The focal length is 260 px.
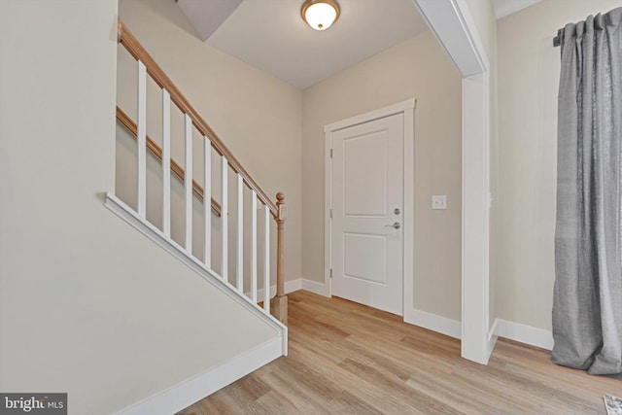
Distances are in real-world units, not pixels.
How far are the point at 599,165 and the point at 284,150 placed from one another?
2654 mm

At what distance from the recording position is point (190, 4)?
2.22 meters

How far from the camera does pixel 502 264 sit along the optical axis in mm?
2078

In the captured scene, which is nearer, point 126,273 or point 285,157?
point 126,273

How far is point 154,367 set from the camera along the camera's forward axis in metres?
1.21

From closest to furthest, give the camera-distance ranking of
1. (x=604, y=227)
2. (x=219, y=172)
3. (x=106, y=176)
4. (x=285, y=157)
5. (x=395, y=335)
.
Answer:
(x=106, y=176), (x=604, y=227), (x=395, y=335), (x=219, y=172), (x=285, y=157)

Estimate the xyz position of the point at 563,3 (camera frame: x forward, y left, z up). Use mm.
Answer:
(1833, -1786, 1445)

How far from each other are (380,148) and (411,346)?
5.83 feet

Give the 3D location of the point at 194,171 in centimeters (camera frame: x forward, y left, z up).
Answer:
(237, 106, 33)

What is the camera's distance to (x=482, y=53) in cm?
157

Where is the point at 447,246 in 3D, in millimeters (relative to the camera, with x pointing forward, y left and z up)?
(2180, -1150, -327)

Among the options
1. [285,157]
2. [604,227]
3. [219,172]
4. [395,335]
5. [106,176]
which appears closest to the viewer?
[106,176]

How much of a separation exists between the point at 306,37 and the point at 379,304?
2672 millimetres

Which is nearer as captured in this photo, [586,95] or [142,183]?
[142,183]

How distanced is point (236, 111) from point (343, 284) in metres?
2.21

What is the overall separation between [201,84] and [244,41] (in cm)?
57

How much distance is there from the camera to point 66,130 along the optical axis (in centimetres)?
95

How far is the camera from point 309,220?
3.26 m

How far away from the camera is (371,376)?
159cm

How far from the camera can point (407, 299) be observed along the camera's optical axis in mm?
2391

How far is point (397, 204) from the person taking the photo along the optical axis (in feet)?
8.18

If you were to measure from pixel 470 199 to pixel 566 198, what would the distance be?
0.63m
